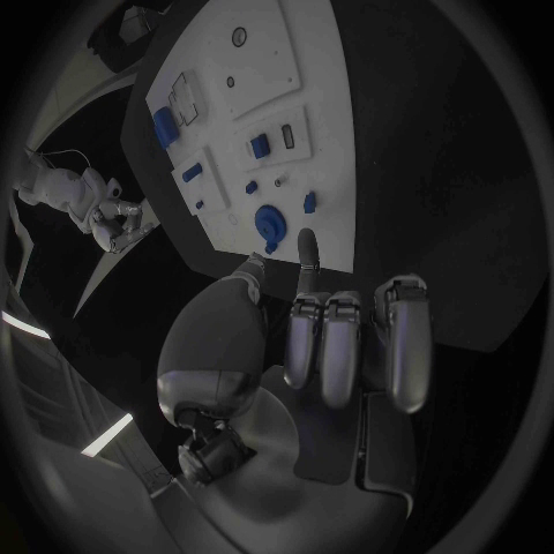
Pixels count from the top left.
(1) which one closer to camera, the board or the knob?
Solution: board
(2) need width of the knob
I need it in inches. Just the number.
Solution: 2
